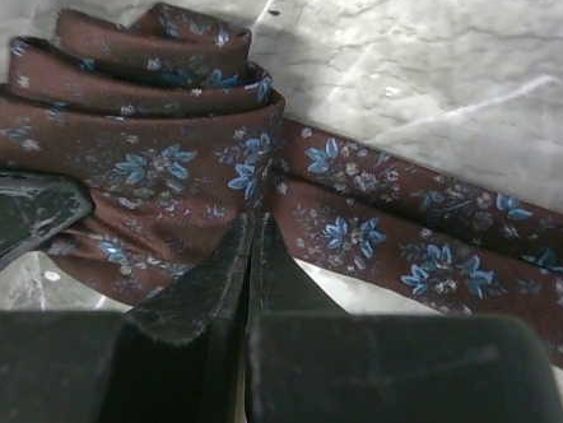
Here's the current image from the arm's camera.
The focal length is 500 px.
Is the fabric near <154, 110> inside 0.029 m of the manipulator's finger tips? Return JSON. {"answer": false}
